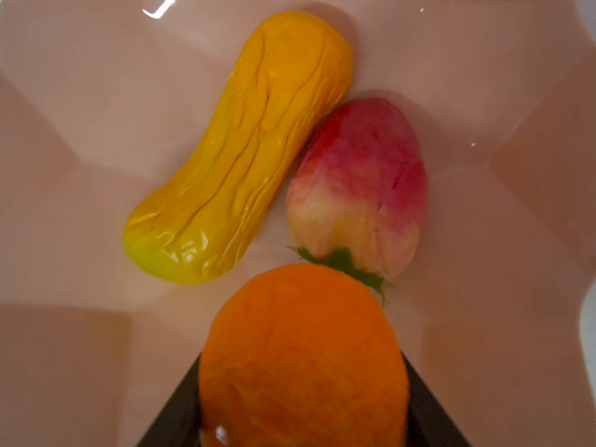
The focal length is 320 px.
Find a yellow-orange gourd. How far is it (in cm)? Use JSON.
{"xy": [193, 226], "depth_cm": 11.6}
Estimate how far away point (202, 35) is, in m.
0.153
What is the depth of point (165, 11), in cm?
14.9
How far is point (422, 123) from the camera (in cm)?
14.2
